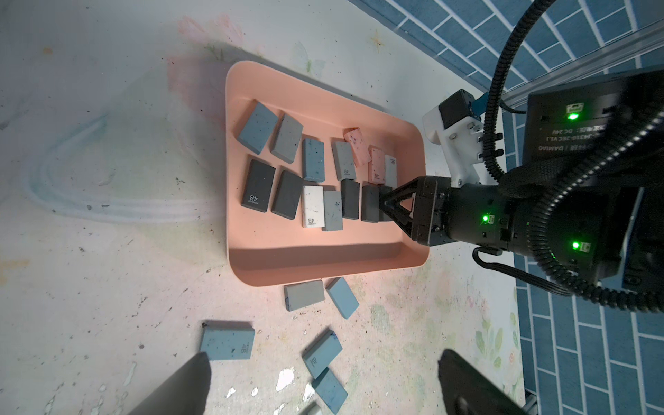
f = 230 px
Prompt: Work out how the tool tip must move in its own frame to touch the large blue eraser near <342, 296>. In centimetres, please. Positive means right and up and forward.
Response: [2.2, -11.5, 15.3]

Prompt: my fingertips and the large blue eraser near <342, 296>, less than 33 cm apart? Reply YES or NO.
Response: YES.

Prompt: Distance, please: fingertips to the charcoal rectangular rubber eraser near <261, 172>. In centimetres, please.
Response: 18.2

